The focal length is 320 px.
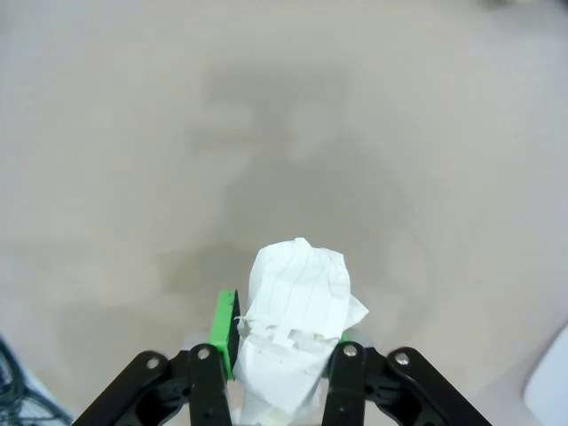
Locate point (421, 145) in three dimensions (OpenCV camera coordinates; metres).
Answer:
(0.082, -0.046, 0.178)

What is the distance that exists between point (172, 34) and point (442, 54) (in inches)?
6.35

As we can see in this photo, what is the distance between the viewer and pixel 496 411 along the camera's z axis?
25.1 cm

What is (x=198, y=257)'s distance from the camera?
19.1 cm

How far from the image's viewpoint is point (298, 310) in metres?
0.113

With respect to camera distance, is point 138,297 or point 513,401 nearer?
point 138,297

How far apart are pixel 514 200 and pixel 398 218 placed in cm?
9.7

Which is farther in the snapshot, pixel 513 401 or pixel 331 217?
pixel 513 401

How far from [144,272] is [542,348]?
0.367 metres

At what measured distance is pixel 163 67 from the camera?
0.160 meters

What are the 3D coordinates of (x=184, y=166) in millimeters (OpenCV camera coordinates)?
(-57, -32, 176)

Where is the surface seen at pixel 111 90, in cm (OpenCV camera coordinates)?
(-10.2, -7.8, 16.1)

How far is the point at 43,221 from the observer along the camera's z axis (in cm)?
17.9

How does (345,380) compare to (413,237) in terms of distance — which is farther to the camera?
(413,237)

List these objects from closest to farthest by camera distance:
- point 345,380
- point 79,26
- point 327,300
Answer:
point 345,380 < point 327,300 < point 79,26

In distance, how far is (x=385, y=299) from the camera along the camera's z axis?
0.669 ft

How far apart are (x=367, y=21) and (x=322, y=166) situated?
0.299 ft

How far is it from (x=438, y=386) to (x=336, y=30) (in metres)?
0.176

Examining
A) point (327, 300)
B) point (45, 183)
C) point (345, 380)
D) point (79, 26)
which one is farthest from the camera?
point (45, 183)

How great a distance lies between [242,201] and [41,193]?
14.2 centimetres

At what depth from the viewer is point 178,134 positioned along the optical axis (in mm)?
171

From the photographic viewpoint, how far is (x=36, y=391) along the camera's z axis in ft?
1.277

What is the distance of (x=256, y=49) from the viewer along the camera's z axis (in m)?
0.160
